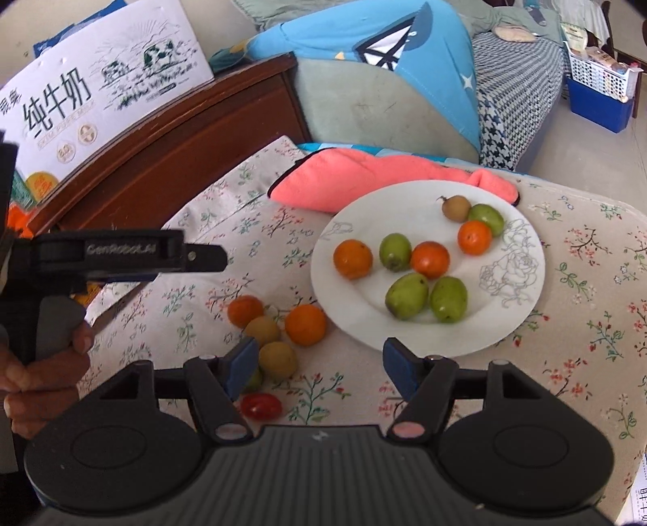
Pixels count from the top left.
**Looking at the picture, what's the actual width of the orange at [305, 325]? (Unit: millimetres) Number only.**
32

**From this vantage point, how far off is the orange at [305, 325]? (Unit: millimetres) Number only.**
218

